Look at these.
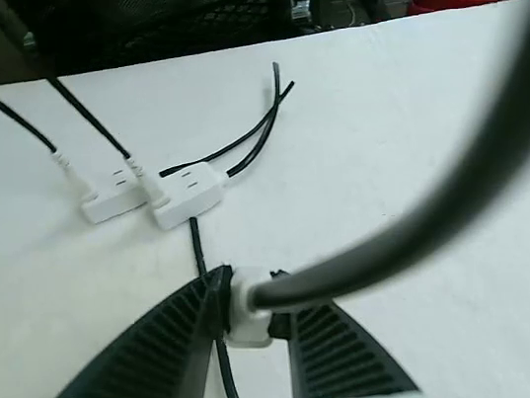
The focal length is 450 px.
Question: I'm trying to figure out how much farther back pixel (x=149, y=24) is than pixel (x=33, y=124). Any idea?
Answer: Pixel (x=149, y=24) is 19.2 centimetres farther back.

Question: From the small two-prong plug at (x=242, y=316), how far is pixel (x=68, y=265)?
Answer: The distance is about 21.1 centimetres.

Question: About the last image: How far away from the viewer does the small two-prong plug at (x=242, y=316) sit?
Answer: Its depth is about 12.0 centimetres.

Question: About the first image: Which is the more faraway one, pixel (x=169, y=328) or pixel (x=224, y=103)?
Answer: Pixel (x=224, y=103) is further.

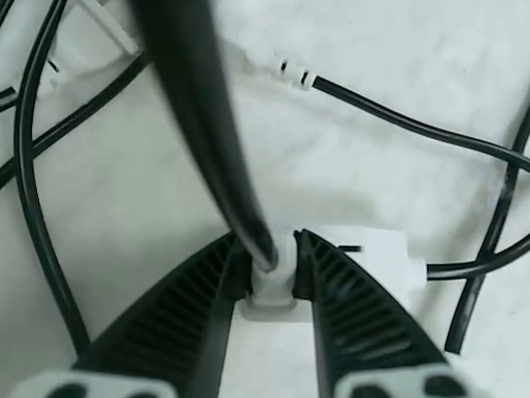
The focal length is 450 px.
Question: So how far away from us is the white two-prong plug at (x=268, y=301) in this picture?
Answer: Approximately 12.8 centimetres.

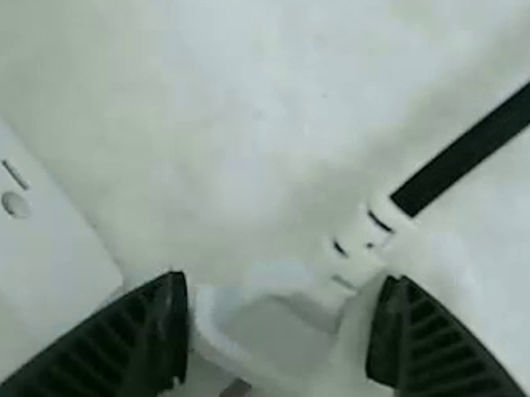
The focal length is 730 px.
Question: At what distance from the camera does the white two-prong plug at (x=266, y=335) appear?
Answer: The camera is 12.9 centimetres from the white two-prong plug at (x=266, y=335).

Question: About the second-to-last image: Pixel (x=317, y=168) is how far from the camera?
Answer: It's 15.7 centimetres away.

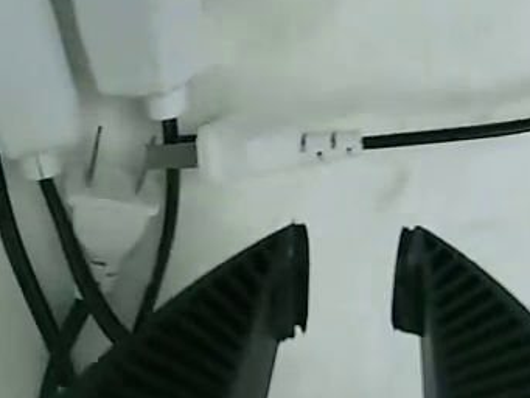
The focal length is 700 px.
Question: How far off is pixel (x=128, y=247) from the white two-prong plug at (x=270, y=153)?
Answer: Just about 5.3 centimetres.

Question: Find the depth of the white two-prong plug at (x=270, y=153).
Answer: Somewhere near 17.9 centimetres.

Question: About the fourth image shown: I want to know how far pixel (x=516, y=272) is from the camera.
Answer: I'd estimate 19.1 centimetres.

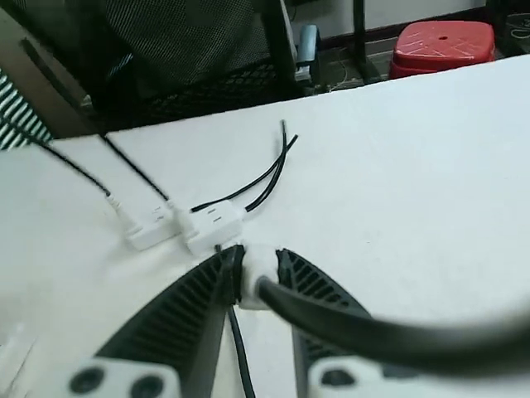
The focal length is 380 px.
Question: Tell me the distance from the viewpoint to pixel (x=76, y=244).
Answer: Somewhere near 34.5 centimetres.

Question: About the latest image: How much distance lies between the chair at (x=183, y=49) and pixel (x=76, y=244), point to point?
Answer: approx 37.1 centimetres

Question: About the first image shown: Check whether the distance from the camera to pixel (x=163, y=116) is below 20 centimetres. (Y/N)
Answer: N.

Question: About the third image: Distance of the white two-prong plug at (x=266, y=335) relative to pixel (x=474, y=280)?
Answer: Around 3.6 centimetres, point to point.

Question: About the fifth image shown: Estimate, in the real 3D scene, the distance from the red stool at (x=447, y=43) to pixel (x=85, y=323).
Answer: approx 88.8 centimetres

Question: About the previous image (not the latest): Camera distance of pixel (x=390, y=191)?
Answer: Estimated at 19.1 centimetres.

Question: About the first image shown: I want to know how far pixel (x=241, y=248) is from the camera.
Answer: Close to 27.1 centimetres.

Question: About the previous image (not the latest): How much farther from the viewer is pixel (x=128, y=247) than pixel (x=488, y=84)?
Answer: My estimate is 2.7 centimetres.

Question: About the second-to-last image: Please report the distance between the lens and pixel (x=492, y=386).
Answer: Looks like 8.9 centimetres.

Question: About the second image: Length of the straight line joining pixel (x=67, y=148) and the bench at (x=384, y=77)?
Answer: It's about 11.2 centimetres.

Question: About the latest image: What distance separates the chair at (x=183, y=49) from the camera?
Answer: About 59.2 centimetres from the camera.

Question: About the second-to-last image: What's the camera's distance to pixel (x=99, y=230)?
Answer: I'd say 19.9 centimetres.

